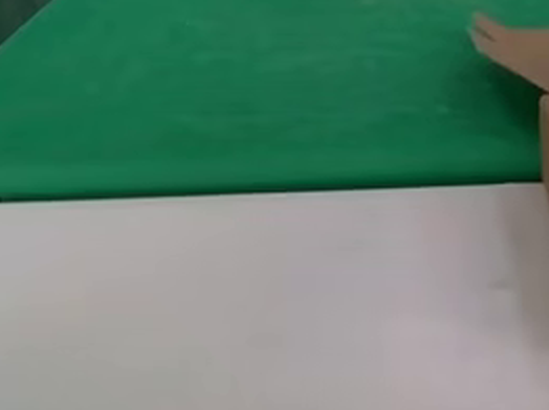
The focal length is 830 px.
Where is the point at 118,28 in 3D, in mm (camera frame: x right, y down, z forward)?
(-149, -172, 854)

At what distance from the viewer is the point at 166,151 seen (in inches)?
24.30

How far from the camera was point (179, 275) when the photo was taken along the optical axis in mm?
475

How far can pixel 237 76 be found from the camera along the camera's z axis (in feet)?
2.373

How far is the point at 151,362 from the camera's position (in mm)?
412

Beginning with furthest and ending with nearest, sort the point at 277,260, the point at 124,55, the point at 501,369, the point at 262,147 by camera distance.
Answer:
1. the point at 124,55
2. the point at 262,147
3. the point at 277,260
4. the point at 501,369

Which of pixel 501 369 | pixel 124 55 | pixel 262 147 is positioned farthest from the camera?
pixel 124 55

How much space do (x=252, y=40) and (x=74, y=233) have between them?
1.079ft

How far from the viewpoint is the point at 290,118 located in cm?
64.1

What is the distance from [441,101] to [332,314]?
272mm

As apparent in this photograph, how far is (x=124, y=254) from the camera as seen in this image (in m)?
0.503

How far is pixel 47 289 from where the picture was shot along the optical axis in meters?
0.480

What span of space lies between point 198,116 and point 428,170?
0.204 m

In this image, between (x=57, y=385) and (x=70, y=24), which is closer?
(x=57, y=385)

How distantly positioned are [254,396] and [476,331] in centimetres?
11.2

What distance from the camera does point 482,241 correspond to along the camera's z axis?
1.521 ft

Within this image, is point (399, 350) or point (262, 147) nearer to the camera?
point (399, 350)

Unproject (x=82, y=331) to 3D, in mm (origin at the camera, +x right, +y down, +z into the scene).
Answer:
(-97, 66, 443)

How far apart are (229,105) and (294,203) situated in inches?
6.76

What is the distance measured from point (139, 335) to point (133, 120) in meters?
0.275

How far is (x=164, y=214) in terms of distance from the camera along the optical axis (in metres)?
0.537

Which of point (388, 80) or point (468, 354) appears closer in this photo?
point (468, 354)

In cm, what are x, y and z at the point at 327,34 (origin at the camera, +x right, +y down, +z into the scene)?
(5.2, -15.9, 78.3)
